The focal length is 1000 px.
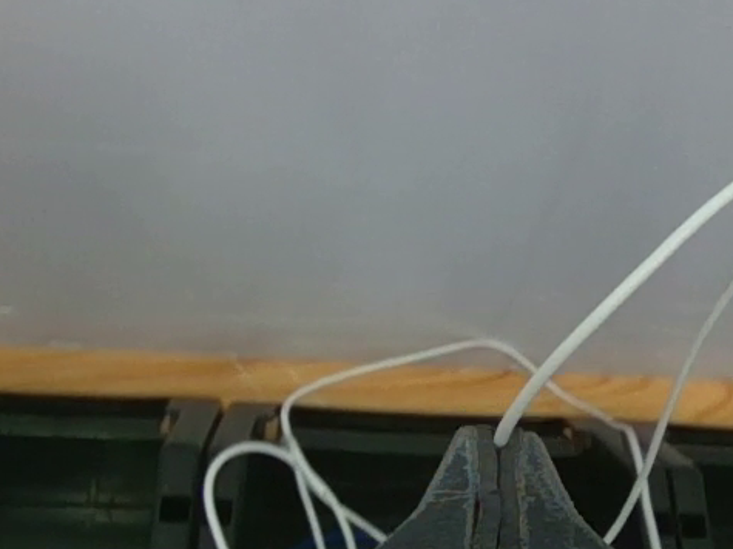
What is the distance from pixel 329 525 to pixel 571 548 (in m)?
0.231

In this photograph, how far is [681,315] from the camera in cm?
32.6

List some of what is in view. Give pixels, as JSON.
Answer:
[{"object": "thin white cable", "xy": [624, 292]}]

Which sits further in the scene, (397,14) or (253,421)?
(253,421)

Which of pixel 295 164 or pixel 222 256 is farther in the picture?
pixel 222 256

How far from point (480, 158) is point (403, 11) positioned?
0.052 meters

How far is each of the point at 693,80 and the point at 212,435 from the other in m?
0.151

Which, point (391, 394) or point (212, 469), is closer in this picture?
point (212, 469)

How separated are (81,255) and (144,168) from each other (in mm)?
48

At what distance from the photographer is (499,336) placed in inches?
13.40

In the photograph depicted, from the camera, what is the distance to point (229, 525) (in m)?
0.245

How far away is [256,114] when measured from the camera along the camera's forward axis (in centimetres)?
25.2

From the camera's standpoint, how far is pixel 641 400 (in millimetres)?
358

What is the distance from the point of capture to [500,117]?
0.249 metres

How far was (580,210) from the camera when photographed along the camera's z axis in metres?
0.280

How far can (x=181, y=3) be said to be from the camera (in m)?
0.224

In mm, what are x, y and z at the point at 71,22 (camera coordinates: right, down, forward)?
(-62, -54, 229)

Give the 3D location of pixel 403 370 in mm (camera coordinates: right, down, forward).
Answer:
(14, 34, 356)
